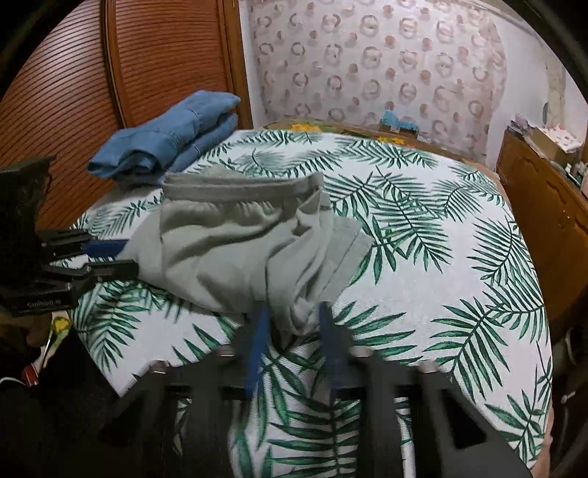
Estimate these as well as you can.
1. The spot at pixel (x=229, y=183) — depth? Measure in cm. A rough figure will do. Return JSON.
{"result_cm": 17}
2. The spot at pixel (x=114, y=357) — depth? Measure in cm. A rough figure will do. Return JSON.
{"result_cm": 12}
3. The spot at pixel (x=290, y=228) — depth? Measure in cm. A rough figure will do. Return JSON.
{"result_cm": 17}
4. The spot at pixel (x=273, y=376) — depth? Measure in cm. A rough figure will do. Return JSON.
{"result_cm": 12}
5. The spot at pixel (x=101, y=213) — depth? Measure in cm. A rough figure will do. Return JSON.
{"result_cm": 27}
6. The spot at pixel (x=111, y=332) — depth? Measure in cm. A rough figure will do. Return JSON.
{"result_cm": 14}
